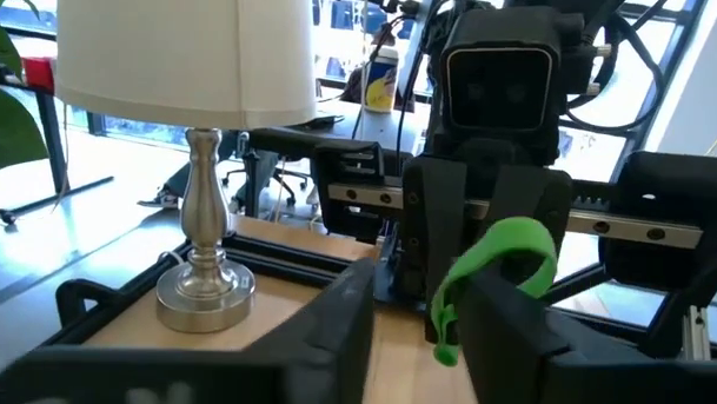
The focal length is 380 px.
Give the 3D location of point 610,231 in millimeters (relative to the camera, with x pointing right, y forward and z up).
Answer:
(110, 163, -13)

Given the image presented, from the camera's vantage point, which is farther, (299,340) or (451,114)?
(451,114)

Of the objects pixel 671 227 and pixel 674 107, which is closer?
pixel 671 227

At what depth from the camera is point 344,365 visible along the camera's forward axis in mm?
63

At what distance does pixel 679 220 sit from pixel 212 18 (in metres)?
0.325

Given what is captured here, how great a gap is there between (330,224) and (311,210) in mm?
2424

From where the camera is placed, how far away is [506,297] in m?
0.078

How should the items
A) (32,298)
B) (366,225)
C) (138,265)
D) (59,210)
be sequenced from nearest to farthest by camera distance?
1. (366,225)
2. (32,298)
3. (138,265)
4. (59,210)

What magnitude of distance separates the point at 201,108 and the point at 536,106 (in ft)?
0.842

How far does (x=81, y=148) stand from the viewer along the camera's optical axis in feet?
11.006

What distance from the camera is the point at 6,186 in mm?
2519

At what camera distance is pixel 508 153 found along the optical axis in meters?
0.180

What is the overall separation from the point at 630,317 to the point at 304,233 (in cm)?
57.6

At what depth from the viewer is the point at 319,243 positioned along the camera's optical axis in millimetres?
715

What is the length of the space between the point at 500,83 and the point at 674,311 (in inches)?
20.87

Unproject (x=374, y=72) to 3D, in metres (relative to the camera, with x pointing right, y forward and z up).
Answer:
(0.056, 1.284, 0.434)

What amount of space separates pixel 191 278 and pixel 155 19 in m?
0.322

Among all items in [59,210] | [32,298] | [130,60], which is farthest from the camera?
[59,210]

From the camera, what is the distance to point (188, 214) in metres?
0.463

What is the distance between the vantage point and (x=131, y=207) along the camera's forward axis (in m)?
2.575

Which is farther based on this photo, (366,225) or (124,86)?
(124,86)

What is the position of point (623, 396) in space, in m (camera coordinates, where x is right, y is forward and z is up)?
(0.029, 0.041, -0.022)

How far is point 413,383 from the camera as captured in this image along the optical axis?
17.74 inches
